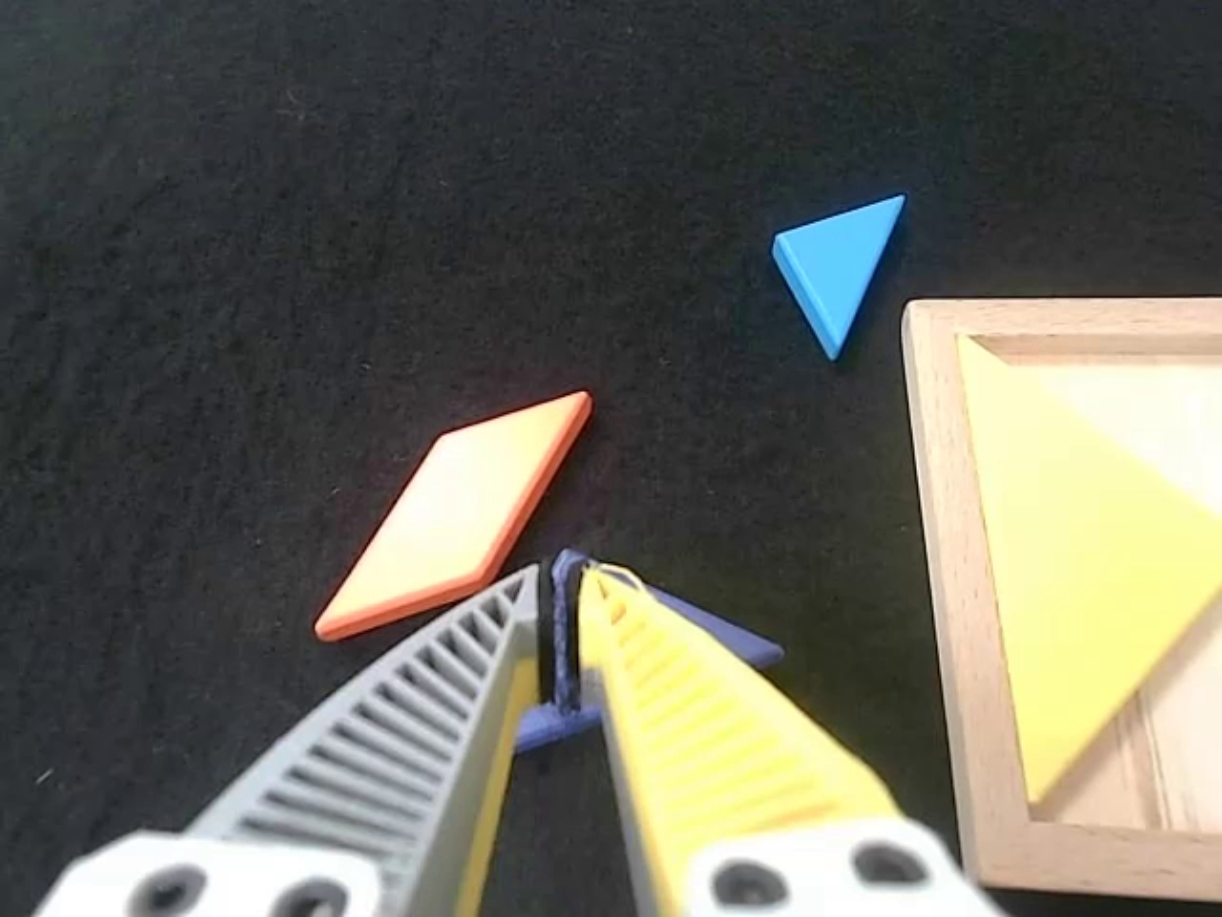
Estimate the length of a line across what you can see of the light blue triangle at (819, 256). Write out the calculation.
Real span ≈ 2.5 cm
Endpoints: (774, 237), (872, 280)
Span in pixels = sqrt((872 - 774)^2 + (280 - 237)^2) = 107 px
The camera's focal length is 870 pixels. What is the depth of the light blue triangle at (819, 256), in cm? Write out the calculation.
Distance = focal length * real span / span in pixels = 870 * 2.5 / 107 = 20.3 cm
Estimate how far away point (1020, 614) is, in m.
0.166
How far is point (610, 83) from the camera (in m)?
0.245
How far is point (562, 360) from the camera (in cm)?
20.6
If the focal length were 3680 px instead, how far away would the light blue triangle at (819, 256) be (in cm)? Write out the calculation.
Distance = focal length * real span / span in pixels = 3680 * 2.5 / 107 = 86.0 cm
